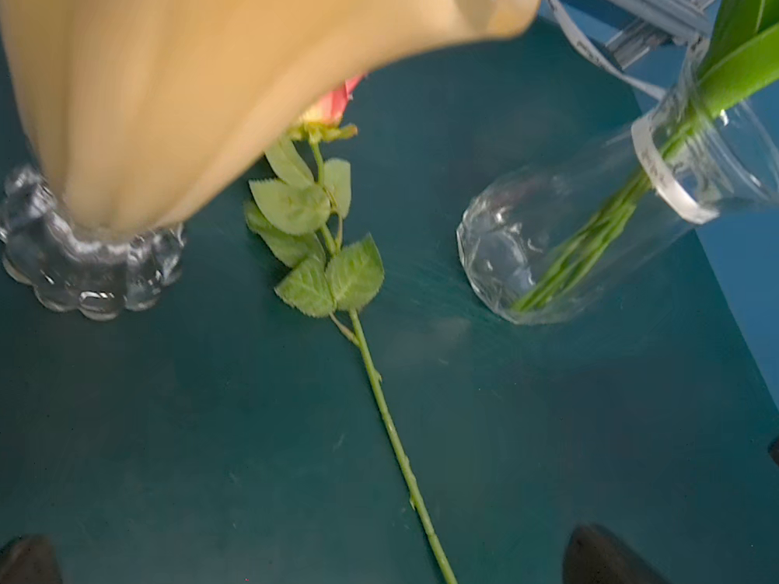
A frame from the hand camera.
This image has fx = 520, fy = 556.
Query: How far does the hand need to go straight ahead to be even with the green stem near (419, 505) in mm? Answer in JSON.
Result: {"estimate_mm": 133}
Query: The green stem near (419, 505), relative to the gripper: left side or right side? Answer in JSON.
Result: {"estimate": "right"}
